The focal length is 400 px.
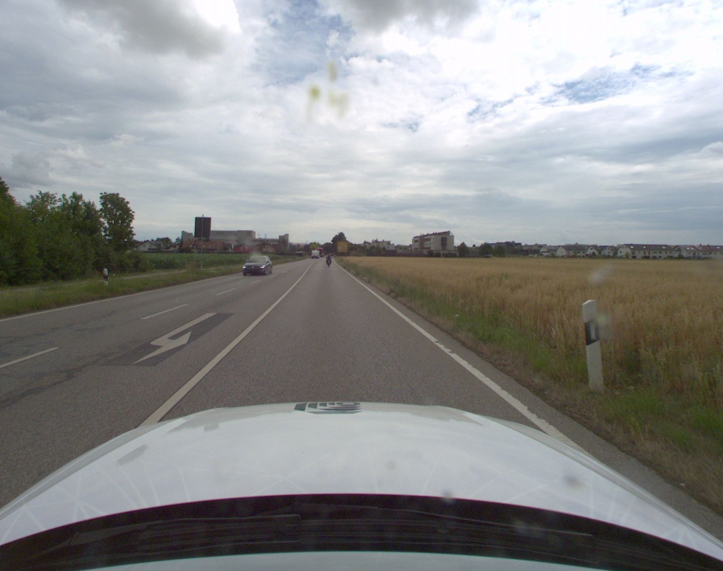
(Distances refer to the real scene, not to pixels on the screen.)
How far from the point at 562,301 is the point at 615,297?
846 millimetres

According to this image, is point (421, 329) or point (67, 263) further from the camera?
point (67, 263)

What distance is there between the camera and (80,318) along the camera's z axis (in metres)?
9.60

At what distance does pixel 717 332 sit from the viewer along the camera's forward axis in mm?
5198

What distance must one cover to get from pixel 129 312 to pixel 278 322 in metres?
4.75

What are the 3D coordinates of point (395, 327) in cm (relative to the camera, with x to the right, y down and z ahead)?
(68, 87, 896)

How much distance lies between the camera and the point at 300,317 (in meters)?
10.0

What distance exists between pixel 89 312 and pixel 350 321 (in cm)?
751

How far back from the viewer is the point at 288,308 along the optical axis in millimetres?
11853

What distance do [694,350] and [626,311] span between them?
5.76 feet

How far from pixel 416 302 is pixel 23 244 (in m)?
20.4

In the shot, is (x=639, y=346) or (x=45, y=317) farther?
(x=45, y=317)

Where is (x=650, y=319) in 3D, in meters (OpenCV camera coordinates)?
(3.95, 0.44, 6.09)

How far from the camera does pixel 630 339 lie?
6.34 meters

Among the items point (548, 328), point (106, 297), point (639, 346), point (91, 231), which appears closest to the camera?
point (639, 346)

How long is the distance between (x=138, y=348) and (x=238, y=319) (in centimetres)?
320

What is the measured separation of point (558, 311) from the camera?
827cm

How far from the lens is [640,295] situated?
7543 millimetres

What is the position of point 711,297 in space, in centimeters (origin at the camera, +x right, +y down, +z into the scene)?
(502, 13, 642)

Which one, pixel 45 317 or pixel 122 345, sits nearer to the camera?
pixel 122 345

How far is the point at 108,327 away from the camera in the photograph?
832cm

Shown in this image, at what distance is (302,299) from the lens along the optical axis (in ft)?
46.4

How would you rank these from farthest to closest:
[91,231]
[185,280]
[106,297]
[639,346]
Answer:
1. [91,231]
2. [185,280]
3. [106,297]
4. [639,346]
